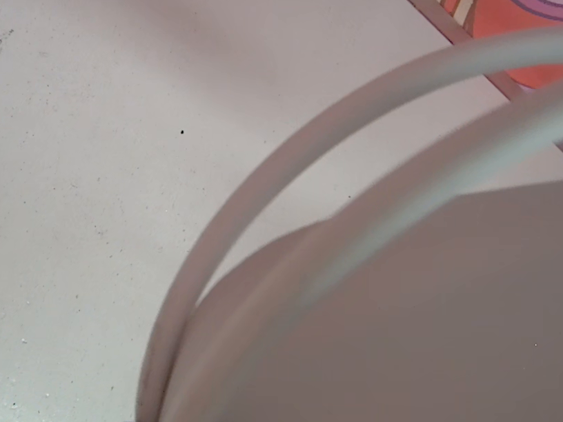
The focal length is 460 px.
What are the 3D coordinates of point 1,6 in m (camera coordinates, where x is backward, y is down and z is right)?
(-0.225, -0.108, -0.155)

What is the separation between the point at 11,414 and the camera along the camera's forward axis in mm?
258

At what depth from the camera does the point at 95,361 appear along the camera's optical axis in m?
0.292

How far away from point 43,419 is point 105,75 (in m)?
0.211

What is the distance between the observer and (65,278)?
27.1 centimetres

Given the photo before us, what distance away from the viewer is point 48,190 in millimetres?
256

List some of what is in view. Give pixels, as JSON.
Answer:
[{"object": "white band", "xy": [206, 245]}]

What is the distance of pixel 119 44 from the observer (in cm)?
27.6

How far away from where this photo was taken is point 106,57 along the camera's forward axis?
27.1 centimetres

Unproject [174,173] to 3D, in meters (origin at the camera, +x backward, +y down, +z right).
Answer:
(-0.315, -0.025, -0.075)

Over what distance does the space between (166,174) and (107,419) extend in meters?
0.164

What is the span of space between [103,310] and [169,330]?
0.752 ft

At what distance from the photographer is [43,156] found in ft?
0.827

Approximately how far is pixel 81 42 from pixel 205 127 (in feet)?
0.342

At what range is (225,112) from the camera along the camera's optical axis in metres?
0.338
